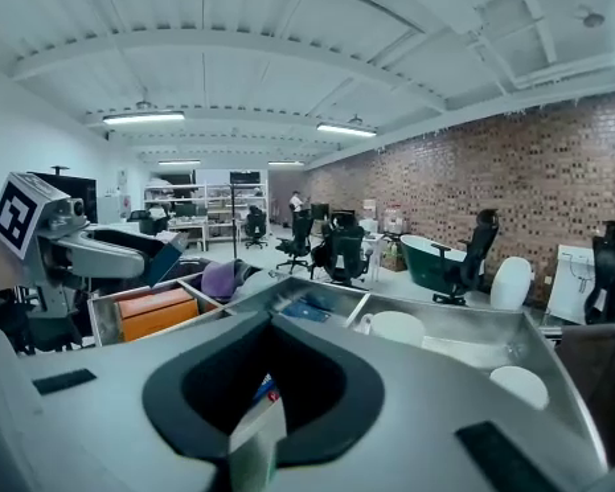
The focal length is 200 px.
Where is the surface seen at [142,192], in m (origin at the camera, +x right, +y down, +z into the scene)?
(-4.196, -1.277, 3.894)

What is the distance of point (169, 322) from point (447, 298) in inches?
108.57

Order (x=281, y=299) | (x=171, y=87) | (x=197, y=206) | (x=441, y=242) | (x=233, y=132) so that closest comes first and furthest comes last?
1. (x=281, y=299)
2. (x=171, y=87)
3. (x=441, y=242)
4. (x=233, y=132)
5. (x=197, y=206)

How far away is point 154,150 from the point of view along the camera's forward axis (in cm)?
366.0

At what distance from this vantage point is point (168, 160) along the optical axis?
382.2 cm

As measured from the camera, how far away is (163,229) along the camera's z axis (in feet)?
11.775

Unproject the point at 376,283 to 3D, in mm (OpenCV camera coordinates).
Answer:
(1062, 589, 3080)

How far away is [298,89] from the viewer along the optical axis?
2294mm

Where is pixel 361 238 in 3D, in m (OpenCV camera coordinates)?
(0.625, -0.077, 2.299)

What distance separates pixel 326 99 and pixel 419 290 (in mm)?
3180

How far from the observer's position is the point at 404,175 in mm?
3523

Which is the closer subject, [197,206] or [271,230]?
[197,206]

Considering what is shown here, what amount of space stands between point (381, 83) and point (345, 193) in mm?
3195

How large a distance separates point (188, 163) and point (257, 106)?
8.408 ft

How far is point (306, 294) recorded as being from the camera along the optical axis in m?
0.524

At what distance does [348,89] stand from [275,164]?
9.681 feet

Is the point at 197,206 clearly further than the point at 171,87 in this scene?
Yes

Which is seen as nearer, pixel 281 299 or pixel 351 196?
pixel 281 299

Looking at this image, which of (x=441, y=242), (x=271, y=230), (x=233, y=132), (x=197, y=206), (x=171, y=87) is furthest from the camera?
(x=271, y=230)

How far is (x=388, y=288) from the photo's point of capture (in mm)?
2895

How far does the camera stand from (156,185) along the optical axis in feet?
12.817

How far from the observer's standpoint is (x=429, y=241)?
3071mm

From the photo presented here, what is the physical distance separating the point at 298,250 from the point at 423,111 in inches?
129.52
